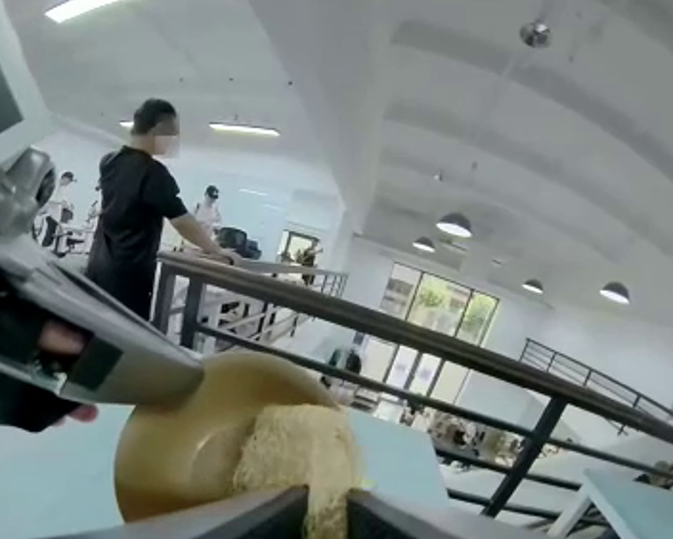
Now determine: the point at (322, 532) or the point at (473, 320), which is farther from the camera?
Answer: The point at (473, 320)
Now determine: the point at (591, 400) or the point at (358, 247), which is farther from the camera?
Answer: The point at (358, 247)
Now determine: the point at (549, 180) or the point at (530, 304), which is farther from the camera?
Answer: The point at (530, 304)
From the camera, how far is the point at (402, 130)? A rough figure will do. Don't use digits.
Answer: Four hundred forty centimetres
